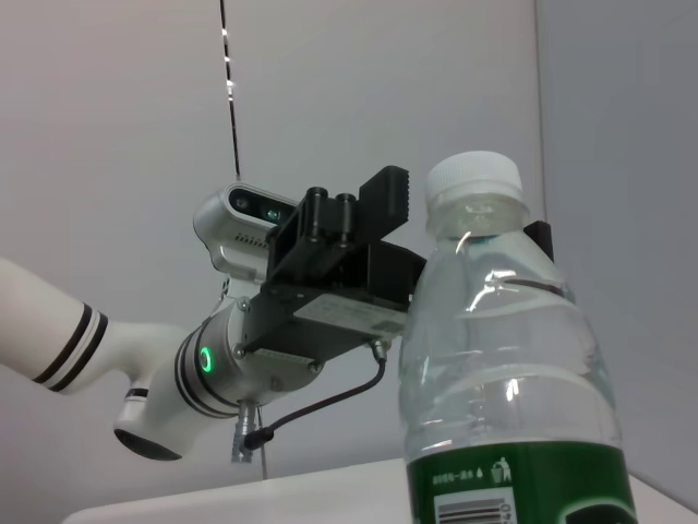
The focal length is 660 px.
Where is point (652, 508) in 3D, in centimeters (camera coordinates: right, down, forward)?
(28.2, 23.2, 63.4)

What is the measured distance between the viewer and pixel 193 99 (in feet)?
2.428

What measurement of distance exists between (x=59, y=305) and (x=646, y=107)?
0.547 meters

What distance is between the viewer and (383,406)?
818mm

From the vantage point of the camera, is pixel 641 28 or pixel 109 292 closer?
pixel 641 28

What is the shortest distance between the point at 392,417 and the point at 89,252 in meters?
0.404

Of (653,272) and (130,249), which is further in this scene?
(130,249)

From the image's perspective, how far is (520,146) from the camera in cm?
83.1

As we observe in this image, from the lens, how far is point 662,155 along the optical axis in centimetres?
62.7

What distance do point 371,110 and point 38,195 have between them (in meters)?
0.380

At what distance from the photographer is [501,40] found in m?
0.816

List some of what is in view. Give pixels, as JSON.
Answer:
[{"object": "bottle", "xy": [507, 372]}]

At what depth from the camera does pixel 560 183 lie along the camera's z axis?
0.806m

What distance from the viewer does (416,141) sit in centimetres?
80.1

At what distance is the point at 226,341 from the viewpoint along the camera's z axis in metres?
0.339

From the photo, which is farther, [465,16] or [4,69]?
[465,16]

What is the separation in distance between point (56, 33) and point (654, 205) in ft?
2.086

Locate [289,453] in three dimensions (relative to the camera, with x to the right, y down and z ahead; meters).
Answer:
(-0.080, 0.228, 0.797)
